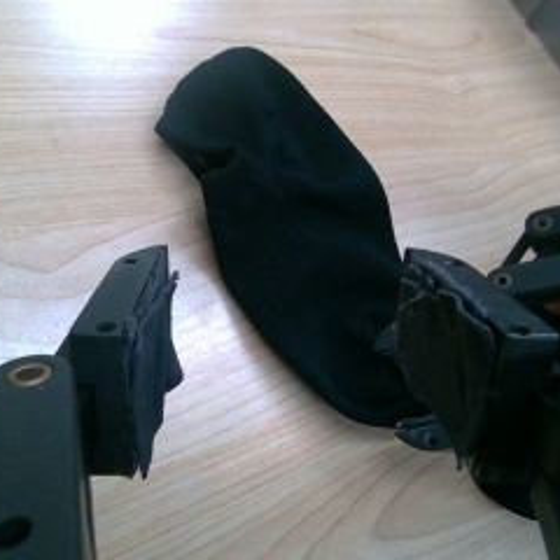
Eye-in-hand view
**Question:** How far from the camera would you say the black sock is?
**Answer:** 0.193 m

